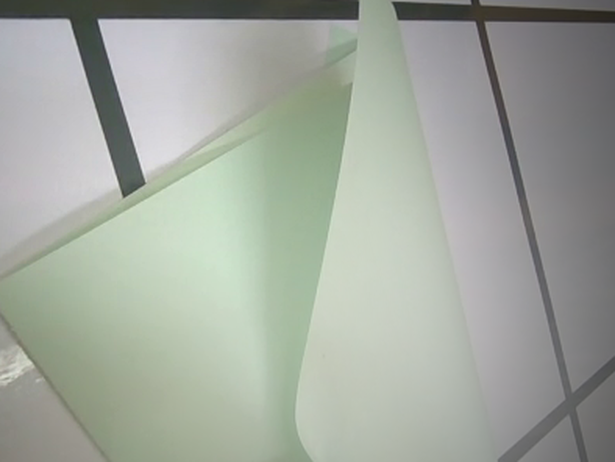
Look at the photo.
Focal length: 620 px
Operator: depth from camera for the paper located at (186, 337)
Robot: 0.088 m
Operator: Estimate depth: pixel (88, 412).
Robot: 0.077 m
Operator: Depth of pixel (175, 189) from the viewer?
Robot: 0.091 m
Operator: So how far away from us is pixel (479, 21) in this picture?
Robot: 0.152 m
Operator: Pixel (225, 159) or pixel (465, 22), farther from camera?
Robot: Pixel (465, 22)
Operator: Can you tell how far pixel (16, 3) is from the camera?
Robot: 0.081 m
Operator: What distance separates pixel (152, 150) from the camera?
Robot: 0.090 m
